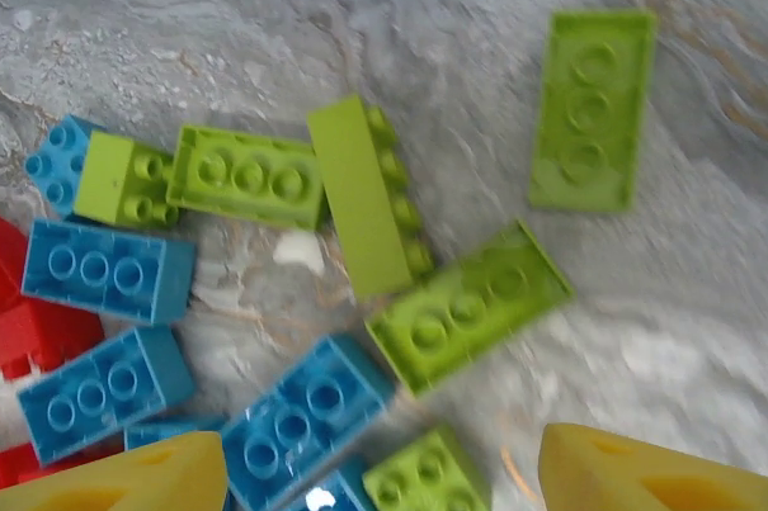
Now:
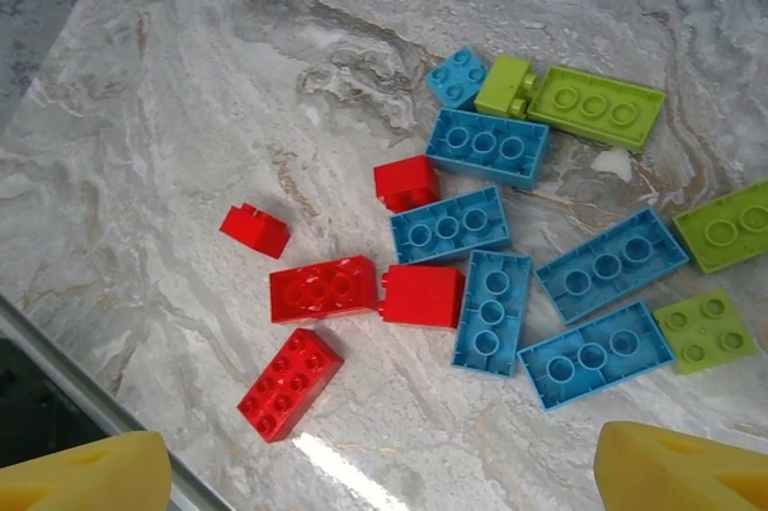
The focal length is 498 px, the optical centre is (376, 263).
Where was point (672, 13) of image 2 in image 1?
[333, 14]
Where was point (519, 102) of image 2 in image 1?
[135, 200]
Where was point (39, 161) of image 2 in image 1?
out of view
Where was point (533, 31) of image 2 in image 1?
[169, 64]
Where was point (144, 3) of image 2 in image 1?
out of view
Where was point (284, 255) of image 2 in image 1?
out of view
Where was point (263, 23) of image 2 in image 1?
out of view
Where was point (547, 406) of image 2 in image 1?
out of view
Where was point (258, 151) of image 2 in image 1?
out of view
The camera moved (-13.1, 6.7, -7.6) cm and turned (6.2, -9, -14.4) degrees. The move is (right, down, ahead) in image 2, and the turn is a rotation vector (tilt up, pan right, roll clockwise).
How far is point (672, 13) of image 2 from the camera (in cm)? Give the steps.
Same point in image 1: (333, 14)
Lens distortion: small
With the camera's turn undone = (333, 14) rotated by (-6.2, 9, 14.4) degrees = (465, 83)
Shift in x = 465 − 672 = -207 px
Pixels from centre = 465 − 376 = 89 px
Depth = (focal length × move right − pixels from centre × move ahead) ÷ shift = (498 × (-13.1) − 89 × (-7.6)) ÷ (-207) = (-6523.8 − (-676.4)) ÷ (-207) = -5847.4 ÷ (-207) = 28.2 cm
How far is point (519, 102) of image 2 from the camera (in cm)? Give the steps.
Same point in image 1: (135, 200)
Lens distortion: small
With the camera's turn undone = (135, 200) rotated by (-6.2, 9, 14.4) degrees = (242, 211)
Shift in x = 242 − 519 = -277 px
Pixels from centre = 242 − 376 = -134 px
Depth = (focal length × move right − pixels from centre × move ahead) ÷ shift = (498 × (-13.1) − (-134) × (-7.6)) ÷ (-277) = (-6523.8 − 1018.4) ÷ (-277) = -7542.2 ÷ (-277) = 27.2 cm
